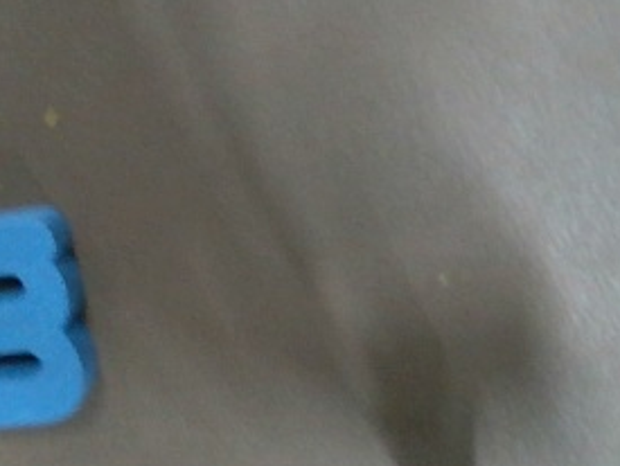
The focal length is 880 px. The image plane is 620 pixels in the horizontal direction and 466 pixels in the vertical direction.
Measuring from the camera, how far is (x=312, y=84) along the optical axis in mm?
141

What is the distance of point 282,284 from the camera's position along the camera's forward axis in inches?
5.93

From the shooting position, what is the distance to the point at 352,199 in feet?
0.480

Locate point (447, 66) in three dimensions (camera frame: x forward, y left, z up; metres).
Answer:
(0.140, -0.022, 0.027)

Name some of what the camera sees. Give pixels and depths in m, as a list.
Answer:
- blue m-shaped letter (10,320): 0.145 m

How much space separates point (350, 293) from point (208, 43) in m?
0.048

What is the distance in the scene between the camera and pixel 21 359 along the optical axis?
154 mm

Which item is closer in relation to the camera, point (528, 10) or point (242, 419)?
point (528, 10)

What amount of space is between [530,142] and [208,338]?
0.210ft

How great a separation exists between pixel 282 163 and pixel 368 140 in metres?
0.015

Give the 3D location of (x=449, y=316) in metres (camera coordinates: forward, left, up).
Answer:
(0.152, -0.024, -0.014)

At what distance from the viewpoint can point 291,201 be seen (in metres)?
0.146

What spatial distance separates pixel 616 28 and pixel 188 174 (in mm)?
73

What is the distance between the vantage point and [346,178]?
0.145 metres

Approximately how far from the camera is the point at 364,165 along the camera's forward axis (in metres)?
0.145

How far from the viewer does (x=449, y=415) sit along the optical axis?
0.515ft
